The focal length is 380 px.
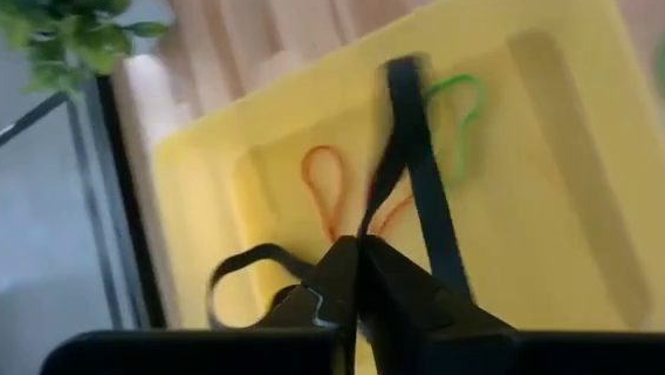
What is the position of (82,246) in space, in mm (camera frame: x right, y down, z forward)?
(-1198, 284, 1797)

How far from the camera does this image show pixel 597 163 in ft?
0.65

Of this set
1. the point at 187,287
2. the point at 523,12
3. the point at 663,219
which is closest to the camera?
the point at 663,219

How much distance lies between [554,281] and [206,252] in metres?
0.22

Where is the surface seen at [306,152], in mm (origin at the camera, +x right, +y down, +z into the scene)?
(-19, -24, 270)

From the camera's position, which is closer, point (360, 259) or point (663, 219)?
point (360, 259)

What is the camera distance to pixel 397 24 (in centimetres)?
20.5

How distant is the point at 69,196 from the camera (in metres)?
1.84

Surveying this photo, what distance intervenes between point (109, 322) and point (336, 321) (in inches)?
80.01

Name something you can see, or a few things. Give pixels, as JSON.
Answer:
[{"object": "black band", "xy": [415, 176]}]

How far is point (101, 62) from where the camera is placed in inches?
9.87

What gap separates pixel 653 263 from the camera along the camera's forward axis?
18.6cm

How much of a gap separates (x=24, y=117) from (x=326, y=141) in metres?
2.43

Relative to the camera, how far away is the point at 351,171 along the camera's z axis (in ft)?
0.84

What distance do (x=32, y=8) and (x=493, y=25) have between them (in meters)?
0.27

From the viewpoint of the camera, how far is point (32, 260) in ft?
6.46

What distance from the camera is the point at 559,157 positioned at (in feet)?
0.67

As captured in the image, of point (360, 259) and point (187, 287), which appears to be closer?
point (360, 259)
